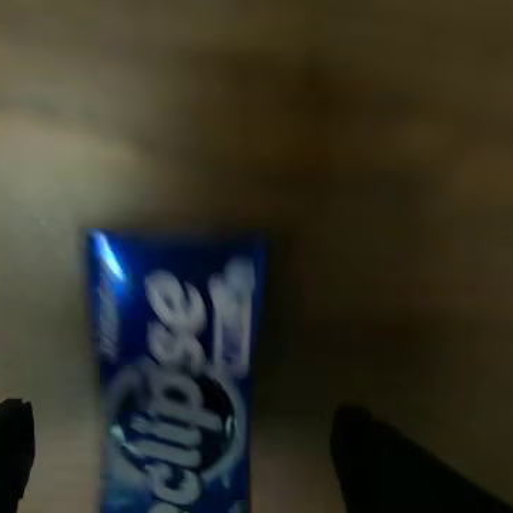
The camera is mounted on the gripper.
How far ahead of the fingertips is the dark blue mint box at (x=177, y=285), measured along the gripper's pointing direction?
Roughly 0.7 cm
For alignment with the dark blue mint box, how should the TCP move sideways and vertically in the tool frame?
0.3 cm to the left and 2.5 cm up
